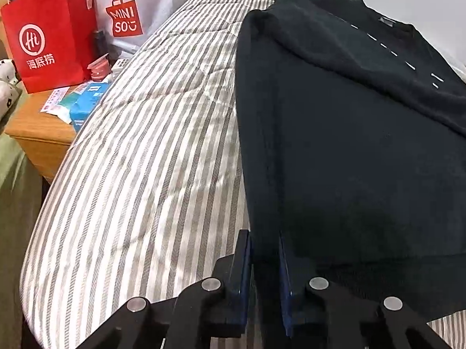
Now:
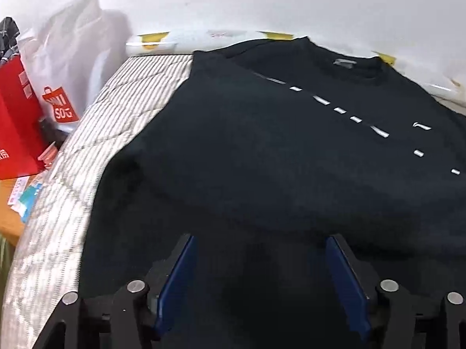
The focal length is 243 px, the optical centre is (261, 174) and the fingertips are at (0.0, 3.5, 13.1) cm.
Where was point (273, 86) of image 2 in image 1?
[343, 22]
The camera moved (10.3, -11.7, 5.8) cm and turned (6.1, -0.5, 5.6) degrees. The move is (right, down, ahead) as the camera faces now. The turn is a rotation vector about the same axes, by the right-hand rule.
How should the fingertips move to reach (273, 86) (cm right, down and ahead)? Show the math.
Same point in image 1: (343, 22)
Lens distortion: too large to triangulate
Depth ≈ 31.1 cm
Right of the camera ≈ 1.6 cm
Down from the camera ≈ -11.8 cm
Offset = (right, down, depth) − fingertips = (1.6, -11.8, 31.1) − (0.0, 3.5, 13.1) = (1.6, -15.3, 18.0) cm
Between the fingers? no
